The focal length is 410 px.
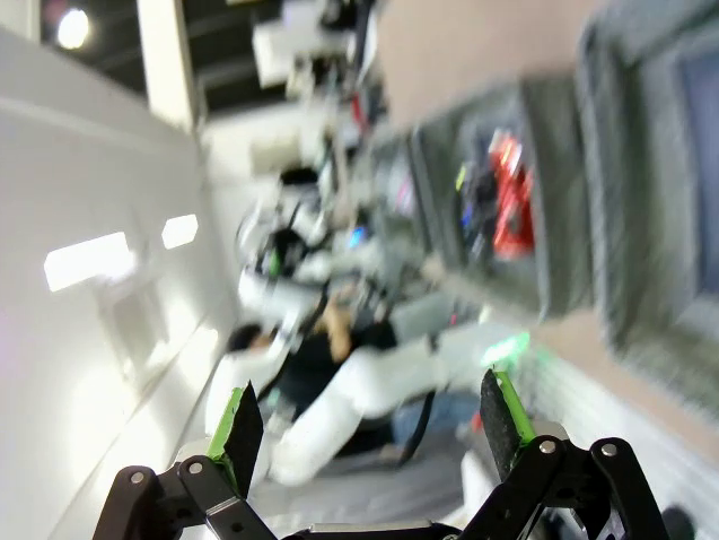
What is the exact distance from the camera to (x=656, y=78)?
0.683 feet

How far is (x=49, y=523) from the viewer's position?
4.336ft

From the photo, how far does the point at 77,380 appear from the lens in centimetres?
209.8

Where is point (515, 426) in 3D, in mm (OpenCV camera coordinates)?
(44, 43, 104)

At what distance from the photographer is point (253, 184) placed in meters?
6.290

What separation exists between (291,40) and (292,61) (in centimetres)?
31.1

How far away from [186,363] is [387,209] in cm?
380.8

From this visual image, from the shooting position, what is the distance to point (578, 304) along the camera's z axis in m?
0.345

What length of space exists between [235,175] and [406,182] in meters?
6.010

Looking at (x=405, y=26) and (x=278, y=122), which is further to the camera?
(x=278, y=122)

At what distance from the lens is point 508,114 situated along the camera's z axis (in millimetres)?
435

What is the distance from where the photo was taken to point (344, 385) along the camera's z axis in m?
0.865

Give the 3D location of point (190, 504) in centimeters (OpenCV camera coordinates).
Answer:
(-4.3, 5.9, 8.6)

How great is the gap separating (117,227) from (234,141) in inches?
133.53

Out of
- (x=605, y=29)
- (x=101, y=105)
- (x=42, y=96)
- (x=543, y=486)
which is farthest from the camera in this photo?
(x=101, y=105)

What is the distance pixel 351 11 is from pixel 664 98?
5.300 ft

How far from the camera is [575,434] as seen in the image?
0.676 meters

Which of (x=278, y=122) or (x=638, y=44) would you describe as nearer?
(x=638, y=44)

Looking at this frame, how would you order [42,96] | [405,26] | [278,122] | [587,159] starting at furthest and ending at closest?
[278,122], [42,96], [405,26], [587,159]

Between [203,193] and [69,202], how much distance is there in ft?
12.610

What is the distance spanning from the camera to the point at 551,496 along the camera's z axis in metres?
0.085

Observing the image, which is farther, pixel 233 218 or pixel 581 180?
pixel 233 218

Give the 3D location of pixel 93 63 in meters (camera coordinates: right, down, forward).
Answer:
(-3.734, -2.932, 4.421)
